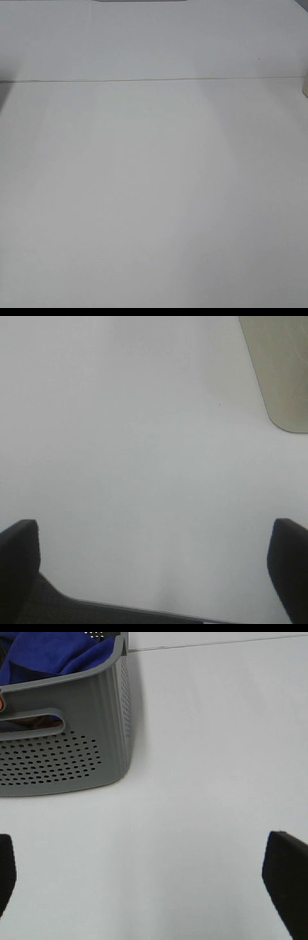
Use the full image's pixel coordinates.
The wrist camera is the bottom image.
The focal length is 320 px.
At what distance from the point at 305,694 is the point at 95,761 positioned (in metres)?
0.394

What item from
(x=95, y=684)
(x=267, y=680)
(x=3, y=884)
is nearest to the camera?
(x=3, y=884)

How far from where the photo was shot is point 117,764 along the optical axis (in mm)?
427

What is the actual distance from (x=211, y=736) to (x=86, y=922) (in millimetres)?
323

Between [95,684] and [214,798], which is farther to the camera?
[214,798]

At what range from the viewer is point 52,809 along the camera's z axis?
43.5 cm

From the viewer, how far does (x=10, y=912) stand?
354mm

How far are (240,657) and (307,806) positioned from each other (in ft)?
1.190

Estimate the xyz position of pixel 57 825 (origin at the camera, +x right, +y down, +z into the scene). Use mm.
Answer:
(-127, 53, 419)

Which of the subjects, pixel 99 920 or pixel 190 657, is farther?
pixel 190 657

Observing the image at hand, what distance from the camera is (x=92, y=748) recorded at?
383 millimetres

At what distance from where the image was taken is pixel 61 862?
0.387 m

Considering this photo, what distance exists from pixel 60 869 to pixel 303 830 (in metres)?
0.298

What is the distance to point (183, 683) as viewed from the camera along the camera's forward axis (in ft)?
1.966

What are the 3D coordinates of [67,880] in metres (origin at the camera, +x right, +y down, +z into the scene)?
(-0.102, 0.110, 0.373)

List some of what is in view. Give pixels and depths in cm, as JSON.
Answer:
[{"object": "royal-blue towel", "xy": [48, 654], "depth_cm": 53.0}, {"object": "grey perforated basket", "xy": [45, 754], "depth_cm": 37.5}]

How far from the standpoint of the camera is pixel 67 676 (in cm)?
29.7

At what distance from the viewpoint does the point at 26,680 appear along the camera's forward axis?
461 mm
